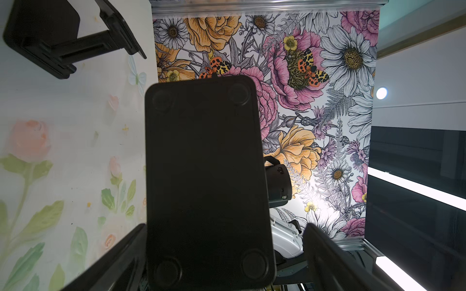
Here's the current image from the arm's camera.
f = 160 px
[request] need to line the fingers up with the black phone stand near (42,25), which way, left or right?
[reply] Left
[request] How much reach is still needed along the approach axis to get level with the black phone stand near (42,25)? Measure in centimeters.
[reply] 19.4 cm
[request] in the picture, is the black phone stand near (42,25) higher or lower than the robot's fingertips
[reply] Higher
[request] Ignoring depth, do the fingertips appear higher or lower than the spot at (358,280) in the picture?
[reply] Higher
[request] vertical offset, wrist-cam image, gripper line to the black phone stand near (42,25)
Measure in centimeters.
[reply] Up by 11.8 cm
